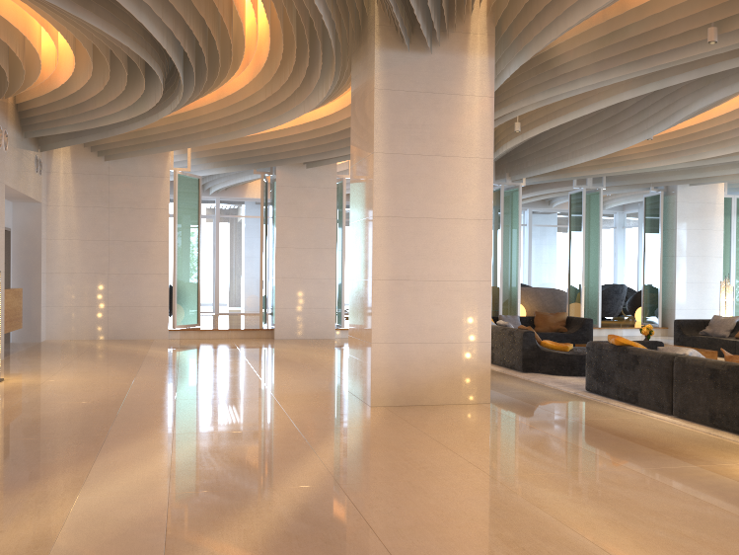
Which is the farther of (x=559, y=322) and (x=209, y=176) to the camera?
(x=209, y=176)

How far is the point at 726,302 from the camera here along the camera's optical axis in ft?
53.0

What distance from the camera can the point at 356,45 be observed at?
376 inches

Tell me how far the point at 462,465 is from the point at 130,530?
235 cm

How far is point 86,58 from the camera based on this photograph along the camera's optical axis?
12027 millimetres

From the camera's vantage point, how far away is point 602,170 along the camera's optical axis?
705 inches

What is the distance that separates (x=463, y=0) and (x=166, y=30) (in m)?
2.97

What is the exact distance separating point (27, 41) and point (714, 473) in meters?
11.2

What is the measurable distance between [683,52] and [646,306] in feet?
43.0

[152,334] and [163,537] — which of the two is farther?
[152,334]

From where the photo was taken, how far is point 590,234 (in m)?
20.2

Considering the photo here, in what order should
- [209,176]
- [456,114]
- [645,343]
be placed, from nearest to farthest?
[456,114] < [645,343] < [209,176]

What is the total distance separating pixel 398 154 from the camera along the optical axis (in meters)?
8.68

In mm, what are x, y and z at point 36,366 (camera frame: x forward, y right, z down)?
(12310, -4545, 1228)

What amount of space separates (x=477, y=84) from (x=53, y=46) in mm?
6365

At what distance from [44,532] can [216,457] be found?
1871mm

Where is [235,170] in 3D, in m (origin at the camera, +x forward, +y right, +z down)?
(18.84, -2.83, -2.27)

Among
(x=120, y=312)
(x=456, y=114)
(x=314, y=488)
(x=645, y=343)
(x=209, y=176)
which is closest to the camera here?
(x=314, y=488)

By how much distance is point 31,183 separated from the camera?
616 inches

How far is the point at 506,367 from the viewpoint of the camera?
12358mm

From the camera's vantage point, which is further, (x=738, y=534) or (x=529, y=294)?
(x=529, y=294)

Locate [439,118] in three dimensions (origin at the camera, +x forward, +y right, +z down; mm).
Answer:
(8766, 704, -1596)

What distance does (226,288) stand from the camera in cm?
2541
